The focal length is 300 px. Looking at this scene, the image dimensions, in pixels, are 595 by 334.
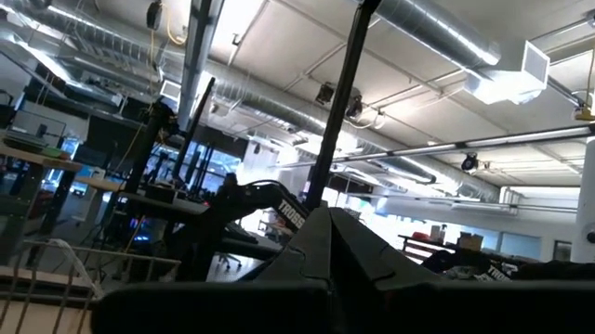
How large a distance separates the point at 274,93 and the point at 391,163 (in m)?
1.563

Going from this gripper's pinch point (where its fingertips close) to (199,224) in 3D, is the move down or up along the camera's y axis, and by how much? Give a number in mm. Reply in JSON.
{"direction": "down", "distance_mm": 105}

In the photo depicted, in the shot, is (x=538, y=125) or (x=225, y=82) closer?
(x=538, y=125)

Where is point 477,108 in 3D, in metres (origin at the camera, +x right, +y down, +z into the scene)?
(1.561, -0.546, 2.627)

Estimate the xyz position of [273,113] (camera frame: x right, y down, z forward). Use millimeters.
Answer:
(-290, -630, 3361)

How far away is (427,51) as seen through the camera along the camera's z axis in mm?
2215

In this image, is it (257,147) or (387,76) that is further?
(257,147)

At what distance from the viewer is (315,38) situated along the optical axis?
250.4 cm

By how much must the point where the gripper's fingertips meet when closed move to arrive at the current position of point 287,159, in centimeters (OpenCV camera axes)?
(-17.4, -16.8, 398.5)

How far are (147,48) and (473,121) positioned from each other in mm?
3318

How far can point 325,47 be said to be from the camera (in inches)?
101.13

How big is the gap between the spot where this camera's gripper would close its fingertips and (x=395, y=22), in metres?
1.914

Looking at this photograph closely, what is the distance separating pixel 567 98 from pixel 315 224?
9.594ft

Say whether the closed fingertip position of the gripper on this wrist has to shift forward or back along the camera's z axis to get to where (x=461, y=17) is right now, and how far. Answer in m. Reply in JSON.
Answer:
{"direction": "forward", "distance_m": 1.755}

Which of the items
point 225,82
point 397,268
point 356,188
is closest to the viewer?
point 397,268

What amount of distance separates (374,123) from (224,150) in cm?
187.4

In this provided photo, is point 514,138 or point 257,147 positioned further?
point 257,147

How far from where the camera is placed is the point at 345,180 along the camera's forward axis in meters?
3.912

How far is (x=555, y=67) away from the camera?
2.001 metres

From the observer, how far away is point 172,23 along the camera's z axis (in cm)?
287.5

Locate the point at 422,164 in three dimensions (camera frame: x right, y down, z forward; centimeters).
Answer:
(142.2, -6.2, 348.2)

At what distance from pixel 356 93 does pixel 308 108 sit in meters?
0.648

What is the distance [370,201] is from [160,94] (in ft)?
9.861

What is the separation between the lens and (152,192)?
1295mm

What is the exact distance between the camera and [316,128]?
11.342 ft

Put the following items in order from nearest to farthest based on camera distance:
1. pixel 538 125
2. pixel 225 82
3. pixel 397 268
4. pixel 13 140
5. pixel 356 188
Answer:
1. pixel 397 268
2. pixel 13 140
3. pixel 538 125
4. pixel 225 82
5. pixel 356 188

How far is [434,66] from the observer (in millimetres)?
2328
